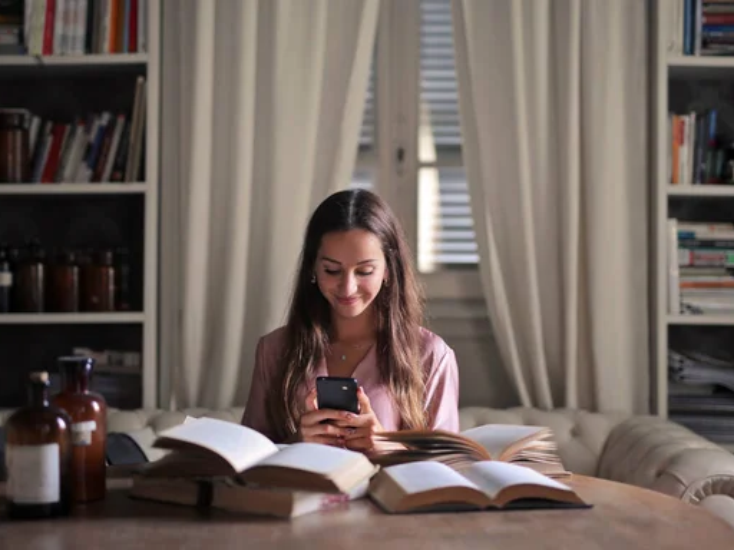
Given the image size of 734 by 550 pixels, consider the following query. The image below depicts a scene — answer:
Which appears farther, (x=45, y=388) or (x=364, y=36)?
(x=364, y=36)

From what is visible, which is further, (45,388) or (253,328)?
(253,328)

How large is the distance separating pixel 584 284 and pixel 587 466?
594 mm

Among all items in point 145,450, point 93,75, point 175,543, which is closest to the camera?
point 175,543

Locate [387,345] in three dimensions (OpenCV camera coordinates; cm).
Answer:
(5, 16, 227)

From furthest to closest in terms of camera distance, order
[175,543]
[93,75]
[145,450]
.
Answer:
[93,75]
[145,450]
[175,543]

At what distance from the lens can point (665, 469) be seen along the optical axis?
8.06ft

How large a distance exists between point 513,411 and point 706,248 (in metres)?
0.79

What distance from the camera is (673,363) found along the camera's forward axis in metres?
3.19

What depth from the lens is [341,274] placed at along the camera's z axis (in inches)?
84.4

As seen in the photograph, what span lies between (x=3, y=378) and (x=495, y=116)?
186 centimetres

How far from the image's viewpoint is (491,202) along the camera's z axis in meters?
3.20

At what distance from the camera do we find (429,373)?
2295 mm

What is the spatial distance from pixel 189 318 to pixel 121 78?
2.89 feet

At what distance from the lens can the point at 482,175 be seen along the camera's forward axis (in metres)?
3.19

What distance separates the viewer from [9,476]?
4.67 ft

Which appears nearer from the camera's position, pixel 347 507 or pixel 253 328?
pixel 347 507

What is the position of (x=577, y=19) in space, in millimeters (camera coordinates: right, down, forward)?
(651, -793, 3126)

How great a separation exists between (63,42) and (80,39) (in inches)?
2.1

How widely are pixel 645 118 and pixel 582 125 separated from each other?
0.20 metres

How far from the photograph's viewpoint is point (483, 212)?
3.21m

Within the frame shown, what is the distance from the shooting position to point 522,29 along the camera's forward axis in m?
3.17

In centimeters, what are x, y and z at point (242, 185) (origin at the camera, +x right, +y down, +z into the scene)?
(-39, -28, 314)
